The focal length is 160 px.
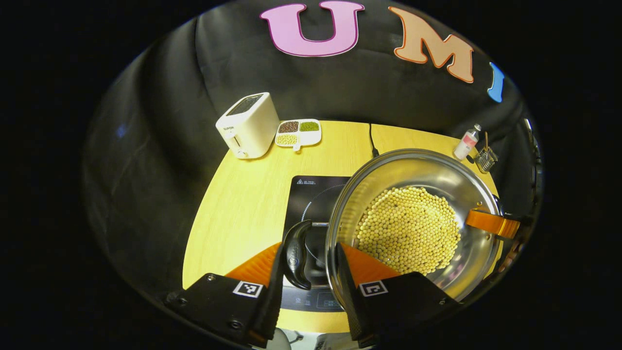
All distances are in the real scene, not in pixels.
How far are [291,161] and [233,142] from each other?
0.599 feet

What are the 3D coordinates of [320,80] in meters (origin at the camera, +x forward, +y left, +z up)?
(0.423, -0.029, 0.369)

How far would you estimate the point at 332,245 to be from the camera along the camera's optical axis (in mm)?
129

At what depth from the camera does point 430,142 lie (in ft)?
1.62

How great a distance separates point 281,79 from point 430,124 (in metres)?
0.63

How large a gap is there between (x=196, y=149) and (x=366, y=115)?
718mm

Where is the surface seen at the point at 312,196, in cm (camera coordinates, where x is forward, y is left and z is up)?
(33.4, -0.1, -4.4)

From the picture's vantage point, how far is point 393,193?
0.672 ft

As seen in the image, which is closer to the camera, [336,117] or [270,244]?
[270,244]

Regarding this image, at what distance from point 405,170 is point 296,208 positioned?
0.735 feet

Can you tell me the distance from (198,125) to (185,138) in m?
0.08

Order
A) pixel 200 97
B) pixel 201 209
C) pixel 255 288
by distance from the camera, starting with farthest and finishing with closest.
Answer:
pixel 200 97, pixel 201 209, pixel 255 288

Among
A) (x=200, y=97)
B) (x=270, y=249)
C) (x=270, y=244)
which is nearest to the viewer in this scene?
(x=270, y=249)

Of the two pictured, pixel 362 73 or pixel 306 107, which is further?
pixel 306 107

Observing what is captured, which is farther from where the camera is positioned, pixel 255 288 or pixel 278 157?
pixel 278 157

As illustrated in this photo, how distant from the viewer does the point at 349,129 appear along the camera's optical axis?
54.6 cm

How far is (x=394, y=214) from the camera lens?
0.621 feet

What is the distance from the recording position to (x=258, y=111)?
37.8 centimetres

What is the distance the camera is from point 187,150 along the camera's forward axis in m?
0.48

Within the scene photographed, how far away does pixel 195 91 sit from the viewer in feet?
1.24

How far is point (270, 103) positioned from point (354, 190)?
0.45 metres

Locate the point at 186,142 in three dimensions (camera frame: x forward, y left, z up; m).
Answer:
(0.461, 0.507, 0.165)

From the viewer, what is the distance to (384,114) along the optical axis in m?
0.51
